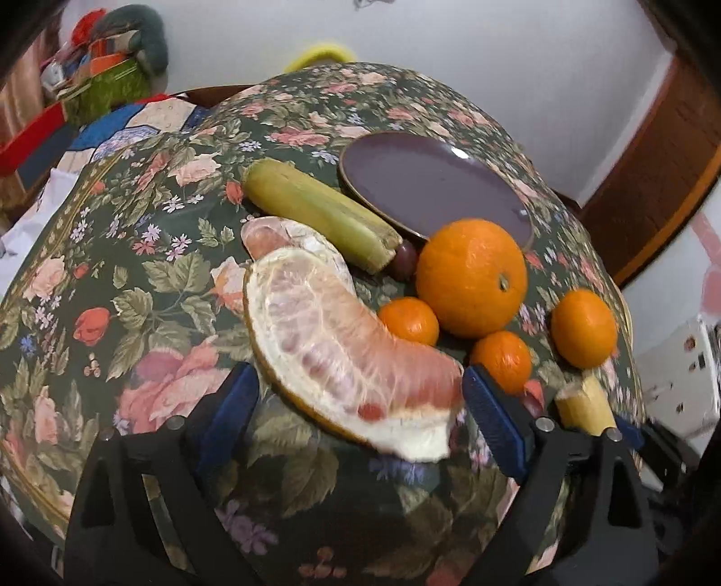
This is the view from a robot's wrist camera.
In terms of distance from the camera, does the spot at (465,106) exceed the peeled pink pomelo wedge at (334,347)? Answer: Yes
